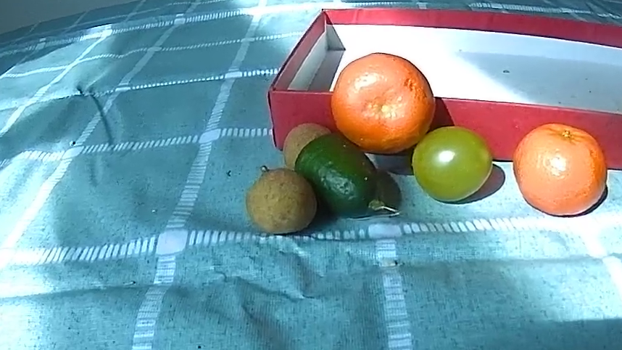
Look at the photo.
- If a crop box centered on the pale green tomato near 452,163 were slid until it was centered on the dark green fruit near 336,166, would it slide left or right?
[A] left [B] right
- A
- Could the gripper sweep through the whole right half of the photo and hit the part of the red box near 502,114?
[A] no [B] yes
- B
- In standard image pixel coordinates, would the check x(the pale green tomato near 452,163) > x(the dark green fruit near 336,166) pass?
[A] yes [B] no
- A
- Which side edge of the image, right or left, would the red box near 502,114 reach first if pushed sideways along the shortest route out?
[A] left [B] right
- B
